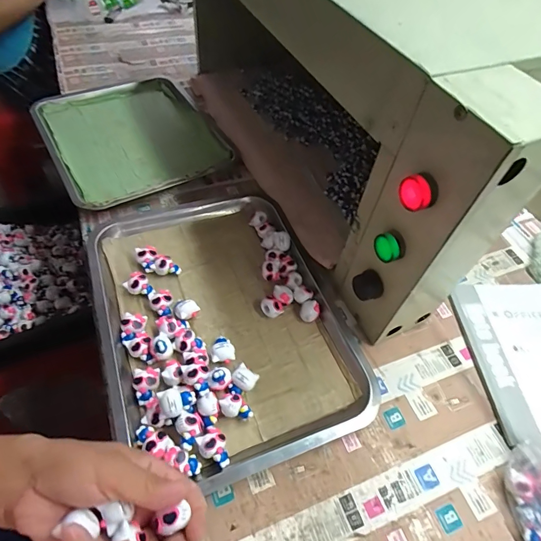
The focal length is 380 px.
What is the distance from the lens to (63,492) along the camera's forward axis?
0.254 meters

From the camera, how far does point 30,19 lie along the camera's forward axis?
932mm

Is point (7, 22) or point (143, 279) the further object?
point (7, 22)

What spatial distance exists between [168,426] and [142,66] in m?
0.759

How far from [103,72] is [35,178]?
40.75 inches

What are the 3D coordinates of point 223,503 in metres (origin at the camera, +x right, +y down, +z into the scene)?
(-0.042, 0.211, 0.342)

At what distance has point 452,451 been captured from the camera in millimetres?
386

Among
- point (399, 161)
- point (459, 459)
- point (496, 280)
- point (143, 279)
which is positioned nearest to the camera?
point (399, 161)

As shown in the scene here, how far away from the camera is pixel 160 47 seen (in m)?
0.899

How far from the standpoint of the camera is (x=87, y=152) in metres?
0.613

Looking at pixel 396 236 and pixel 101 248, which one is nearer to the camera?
pixel 396 236

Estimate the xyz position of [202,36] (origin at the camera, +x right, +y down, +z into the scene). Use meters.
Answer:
(-0.139, -0.478, 0.773)

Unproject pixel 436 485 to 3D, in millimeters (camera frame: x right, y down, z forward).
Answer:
(161, 208, 366)

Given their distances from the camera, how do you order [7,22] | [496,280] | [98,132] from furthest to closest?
[7,22] > [98,132] > [496,280]

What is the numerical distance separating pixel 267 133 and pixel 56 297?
0.456m

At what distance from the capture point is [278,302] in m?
0.446

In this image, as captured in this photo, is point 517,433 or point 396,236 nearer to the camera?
point 396,236

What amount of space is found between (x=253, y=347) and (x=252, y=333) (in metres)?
0.018

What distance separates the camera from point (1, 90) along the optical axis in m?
1.026

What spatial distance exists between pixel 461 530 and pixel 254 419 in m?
0.213

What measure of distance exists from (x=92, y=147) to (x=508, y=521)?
0.728 meters

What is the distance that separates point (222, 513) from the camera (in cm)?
33.6

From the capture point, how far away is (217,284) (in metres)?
0.480
